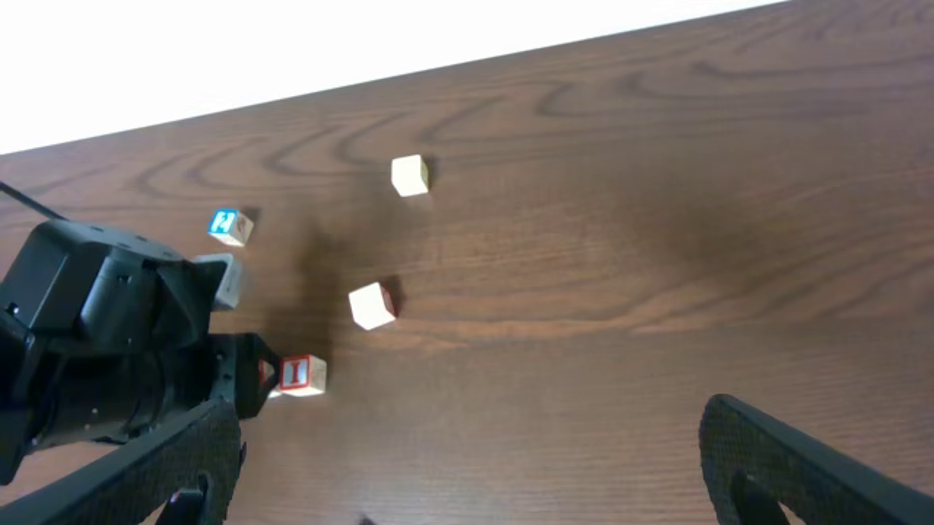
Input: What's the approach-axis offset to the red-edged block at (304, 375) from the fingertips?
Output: 26.4cm.
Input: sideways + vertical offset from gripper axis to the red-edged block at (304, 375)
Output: Left 14.1cm and down 19.4cm.
